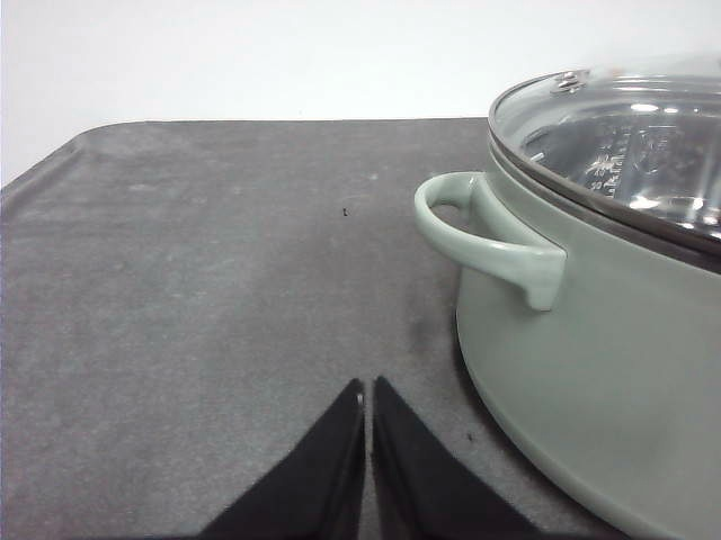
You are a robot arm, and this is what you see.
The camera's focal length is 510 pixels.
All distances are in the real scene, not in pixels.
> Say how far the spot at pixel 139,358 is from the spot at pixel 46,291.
4.6 inches
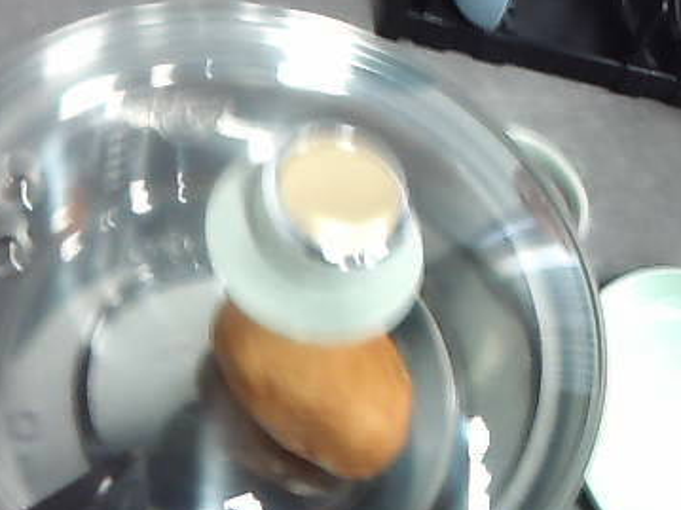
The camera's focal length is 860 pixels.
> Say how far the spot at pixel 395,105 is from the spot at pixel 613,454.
9.2 inches
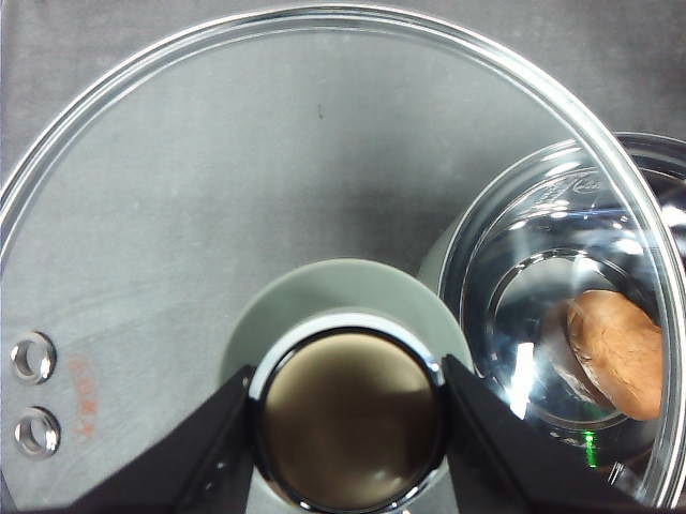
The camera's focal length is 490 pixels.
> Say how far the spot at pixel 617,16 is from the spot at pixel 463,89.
7.1 inches
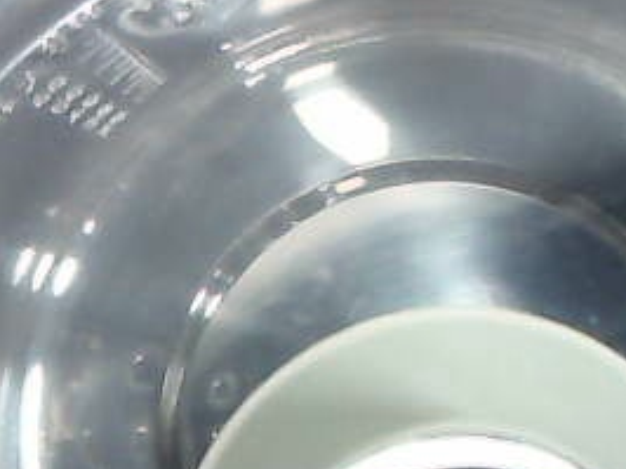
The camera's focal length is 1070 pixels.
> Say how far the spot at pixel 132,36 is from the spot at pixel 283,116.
2.2 inches
